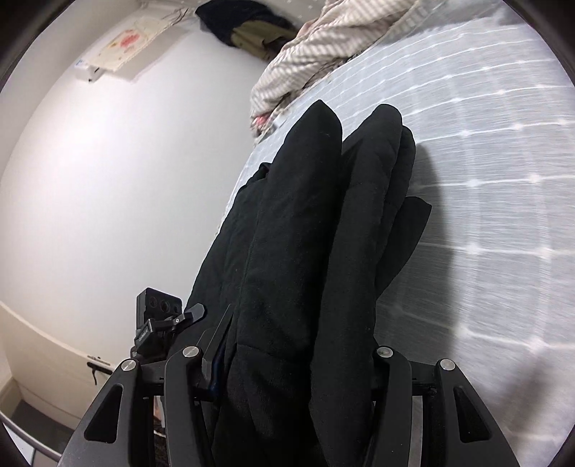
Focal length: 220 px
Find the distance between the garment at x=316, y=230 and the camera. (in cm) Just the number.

10.5

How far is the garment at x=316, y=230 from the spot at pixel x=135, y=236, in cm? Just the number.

109.5

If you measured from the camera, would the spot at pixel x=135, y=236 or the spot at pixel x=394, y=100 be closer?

spot at pixel x=394, y=100

